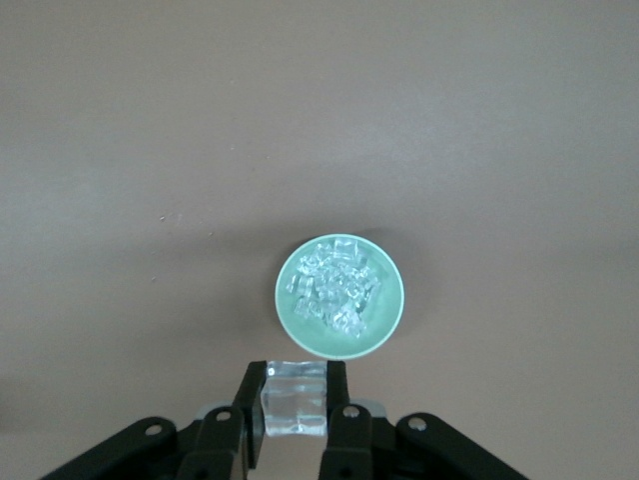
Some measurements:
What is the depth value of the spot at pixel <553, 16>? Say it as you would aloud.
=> Four hundred three millimetres.
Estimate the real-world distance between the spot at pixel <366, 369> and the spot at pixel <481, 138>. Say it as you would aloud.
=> Two hundred ninety-nine millimetres.
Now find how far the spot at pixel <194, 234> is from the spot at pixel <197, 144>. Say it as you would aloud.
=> One hundred four millimetres.
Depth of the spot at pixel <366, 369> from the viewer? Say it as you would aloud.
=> Four hundred seventy millimetres.
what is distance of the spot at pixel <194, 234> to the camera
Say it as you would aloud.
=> Four hundred fifty-six millimetres.
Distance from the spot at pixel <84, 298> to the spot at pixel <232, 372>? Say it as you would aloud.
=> Two hundred five millimetres.
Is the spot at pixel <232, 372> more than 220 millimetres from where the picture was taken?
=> Yes.
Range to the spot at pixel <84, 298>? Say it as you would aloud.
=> Four hundred seventy-five millimetres.
